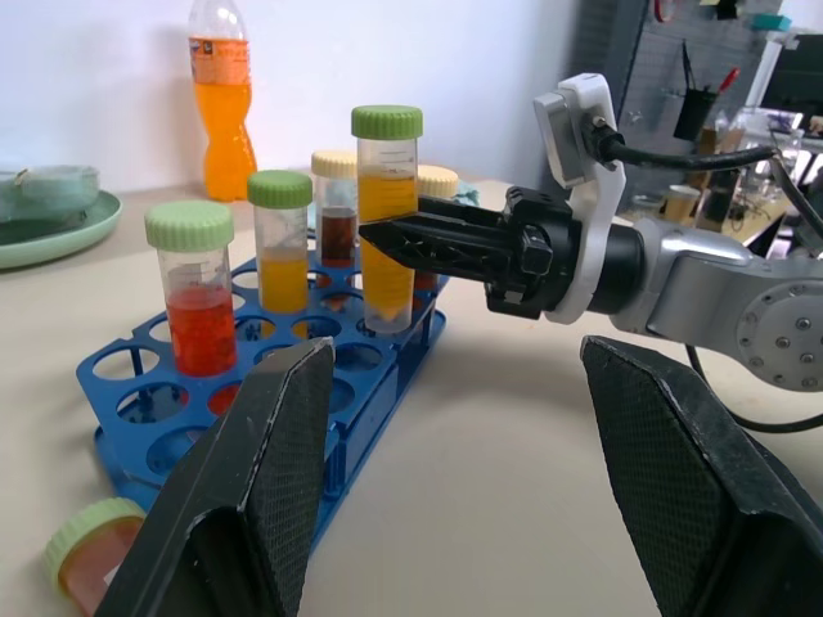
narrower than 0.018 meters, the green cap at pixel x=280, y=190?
no
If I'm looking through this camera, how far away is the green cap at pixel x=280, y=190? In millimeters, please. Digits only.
255
